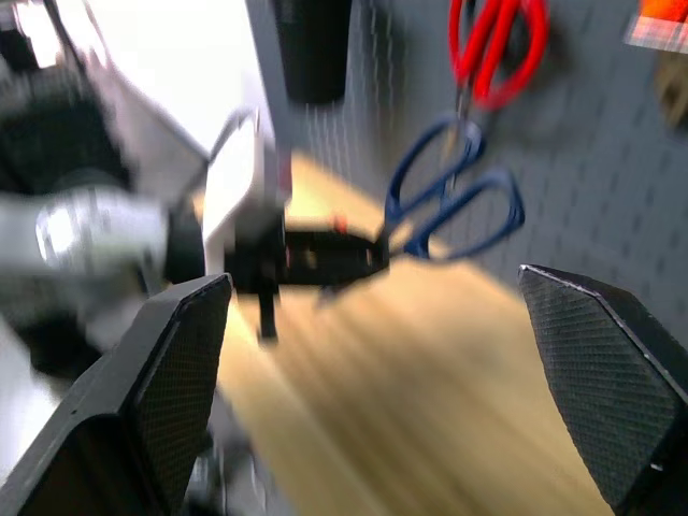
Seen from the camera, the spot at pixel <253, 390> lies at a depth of 40 cm.
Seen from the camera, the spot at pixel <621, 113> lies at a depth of 28 cm.
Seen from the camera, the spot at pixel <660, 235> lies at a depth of 30 cm.
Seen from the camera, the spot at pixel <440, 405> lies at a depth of 36 cm.
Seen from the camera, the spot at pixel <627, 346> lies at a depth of 7 cm.
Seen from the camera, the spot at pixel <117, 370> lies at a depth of 6 cm.
